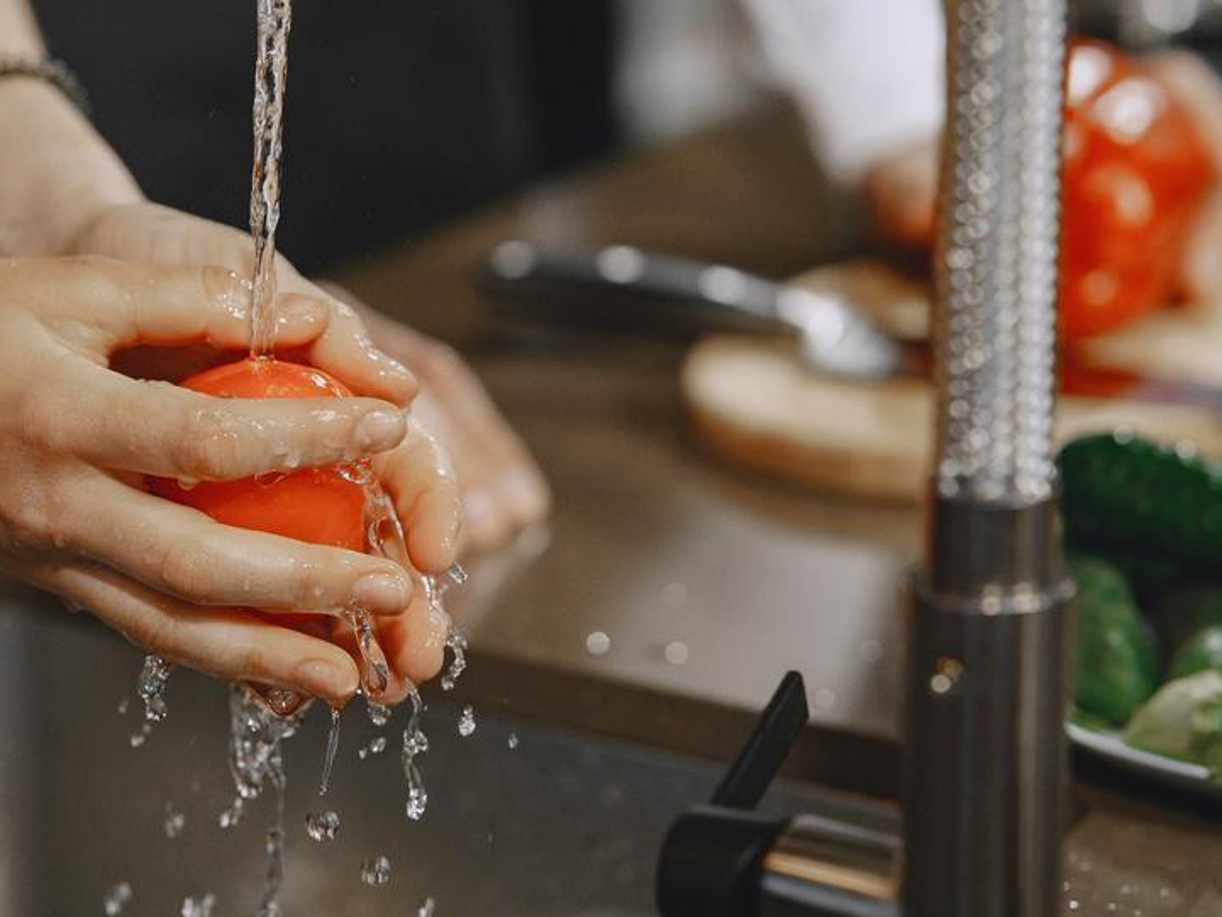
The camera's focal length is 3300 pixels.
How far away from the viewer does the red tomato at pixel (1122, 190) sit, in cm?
approx. 104.4 centimetres
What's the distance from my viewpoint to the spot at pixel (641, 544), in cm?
approx. 91.7 centimetres
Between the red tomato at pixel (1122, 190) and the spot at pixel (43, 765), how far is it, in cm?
approx. 39.9 centimetres
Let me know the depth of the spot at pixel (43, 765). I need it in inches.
approx. 35.1 inches
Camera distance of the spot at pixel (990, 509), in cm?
approx. 53.6 centimetres
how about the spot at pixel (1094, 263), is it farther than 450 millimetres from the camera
yes
